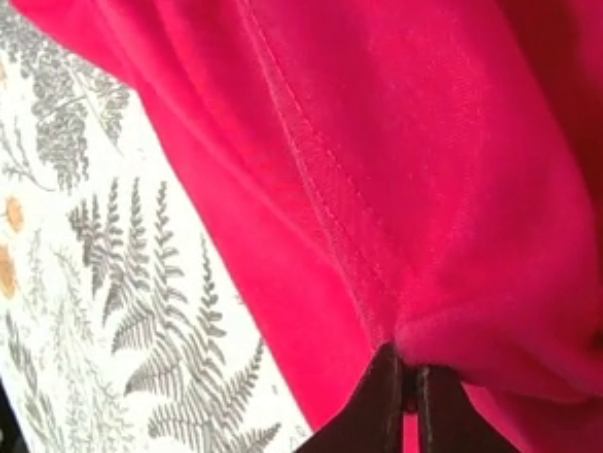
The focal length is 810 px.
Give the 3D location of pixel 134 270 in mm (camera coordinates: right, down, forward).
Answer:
(-63, 17, 322)

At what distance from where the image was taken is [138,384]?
1.088 ft

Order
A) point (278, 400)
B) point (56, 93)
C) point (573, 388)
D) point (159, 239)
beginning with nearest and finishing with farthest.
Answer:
point (573, 388) < point (278, 400) < point (159, 239) < point (56, 93)

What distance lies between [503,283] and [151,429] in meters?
0.23

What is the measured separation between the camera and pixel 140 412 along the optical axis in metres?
0.33

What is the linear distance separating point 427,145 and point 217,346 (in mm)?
162

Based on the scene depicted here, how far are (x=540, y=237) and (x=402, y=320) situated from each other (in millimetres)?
29

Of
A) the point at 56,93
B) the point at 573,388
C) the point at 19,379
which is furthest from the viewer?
the point at 19,379

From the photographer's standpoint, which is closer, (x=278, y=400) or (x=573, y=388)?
(x=573, y=388)

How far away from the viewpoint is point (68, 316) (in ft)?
1.25

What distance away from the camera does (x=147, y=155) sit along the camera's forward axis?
302 millimetres

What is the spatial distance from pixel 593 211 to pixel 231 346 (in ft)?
0.53

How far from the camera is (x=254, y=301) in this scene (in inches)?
9.32

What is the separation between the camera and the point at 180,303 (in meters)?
0.30

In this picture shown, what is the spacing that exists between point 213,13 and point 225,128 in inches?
1.23

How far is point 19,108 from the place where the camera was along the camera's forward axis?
1.292 ft

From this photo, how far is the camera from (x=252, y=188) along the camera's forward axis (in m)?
0.21

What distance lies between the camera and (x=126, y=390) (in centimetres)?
34.1

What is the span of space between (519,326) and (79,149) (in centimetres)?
25.9

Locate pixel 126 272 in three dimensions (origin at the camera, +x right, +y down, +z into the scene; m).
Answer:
(-0.067, 0.018, 0.327)

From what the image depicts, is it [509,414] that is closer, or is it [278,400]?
[509,414]

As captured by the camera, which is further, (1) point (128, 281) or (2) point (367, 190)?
(1) point (128, 281)

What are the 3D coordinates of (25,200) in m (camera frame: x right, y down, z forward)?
(-0.128, -0.012, 0.402)
